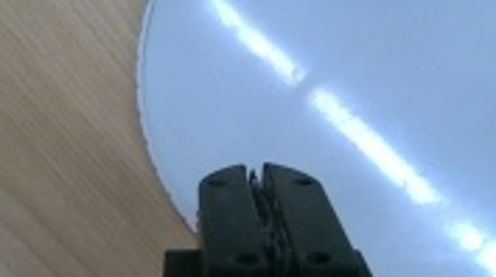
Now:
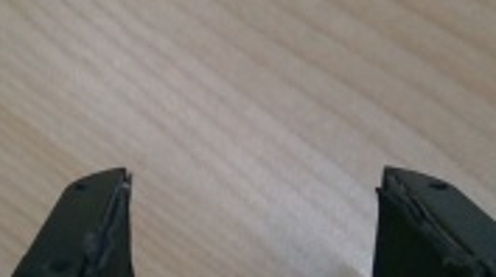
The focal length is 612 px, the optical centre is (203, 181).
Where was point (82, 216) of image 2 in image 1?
on the gripper
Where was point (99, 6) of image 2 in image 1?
out of view
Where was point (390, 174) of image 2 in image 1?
on the gripper
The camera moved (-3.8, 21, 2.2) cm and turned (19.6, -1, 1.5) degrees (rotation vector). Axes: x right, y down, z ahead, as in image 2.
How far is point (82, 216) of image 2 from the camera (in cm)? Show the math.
Same point in image 1: it moves with the camera, so can't triangulate
Depth by eye ≈ 8.6 cm
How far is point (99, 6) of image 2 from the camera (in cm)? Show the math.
Same point in image 1: out of view, so can't triangulate
Depth by eye ≈ 16.5 cm
